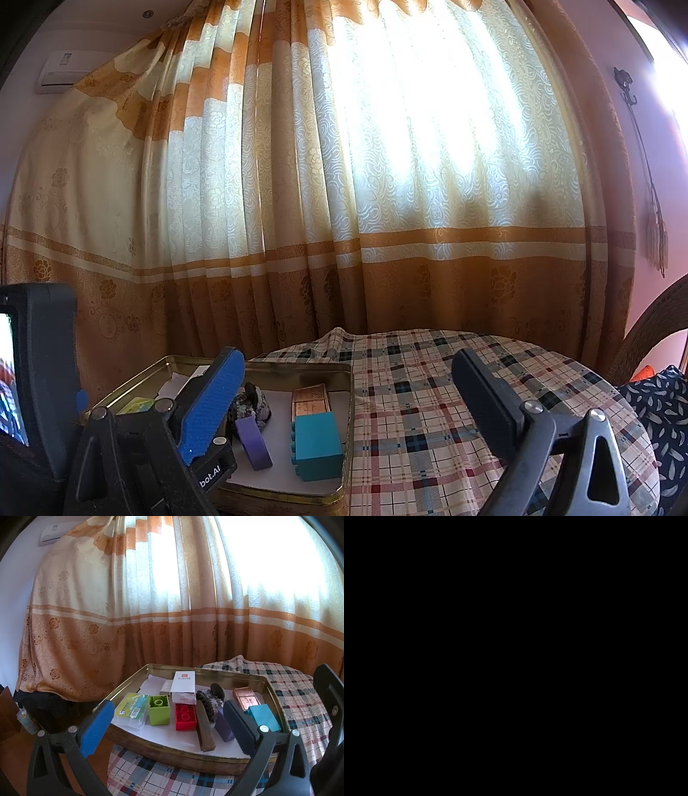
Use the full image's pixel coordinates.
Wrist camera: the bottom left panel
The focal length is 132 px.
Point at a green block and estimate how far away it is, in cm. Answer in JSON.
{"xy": [159, 713], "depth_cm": 18.6}
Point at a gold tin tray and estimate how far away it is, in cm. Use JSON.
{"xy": [121, 688], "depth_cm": 23.4}
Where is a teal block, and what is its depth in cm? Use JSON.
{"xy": [265, 717], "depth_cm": 14.5}
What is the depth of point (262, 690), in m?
0.228
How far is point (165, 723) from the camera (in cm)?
19.6
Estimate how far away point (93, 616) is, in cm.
82.4
